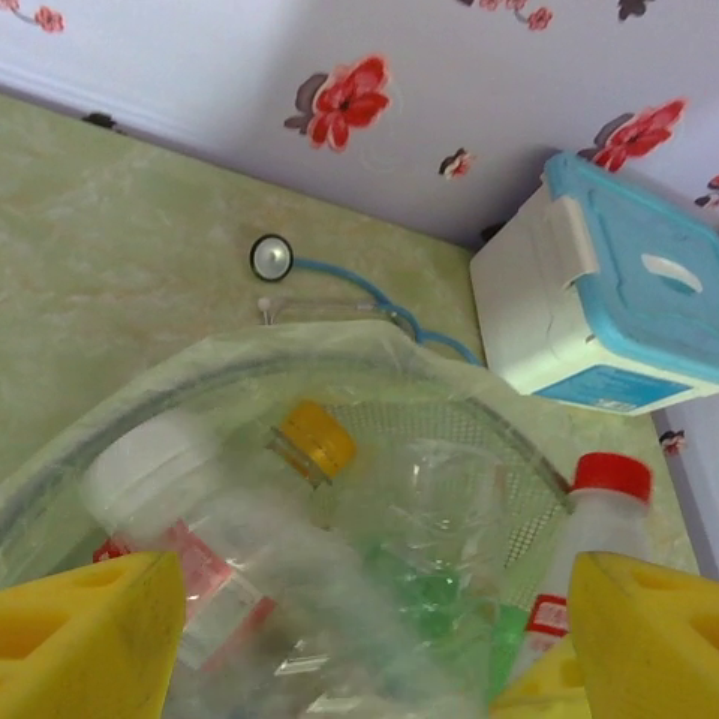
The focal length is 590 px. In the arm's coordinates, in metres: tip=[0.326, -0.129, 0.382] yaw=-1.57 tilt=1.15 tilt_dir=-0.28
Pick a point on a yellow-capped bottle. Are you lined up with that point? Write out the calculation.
Yellow-capped bottle: at (316, 438)
Going straight down, the gripper lands at: (54, 668)
Offset right in the picture ≈ 0.040 m
Offset up in the picture ≈ 0.068 m
Picture right, in the arm's axes = (cos(yaw), sin(yaw)) = (cos(-1.57), sin(-1.57)) = (0.001, -1.000)
Picture up, in the arm's axes = (-sin(yaw), cos(yaw)) = (1.000, 0.001)
Move = offset right × picture right + offset up × picture up = 0.040 × (0.001, -1.000) + 0.068 × (1.000, 0.001) = (0.068, -0.040) m
New position = tip + move = (0.326, -0.129) + (0.068, -0.040) = (0.394, -0.169) m
Length of the move = √(0.068² + (-0.040)²) = 0.079 m
Lined up (within 0.02 m)? 0.079 ≥ 0.02, so no
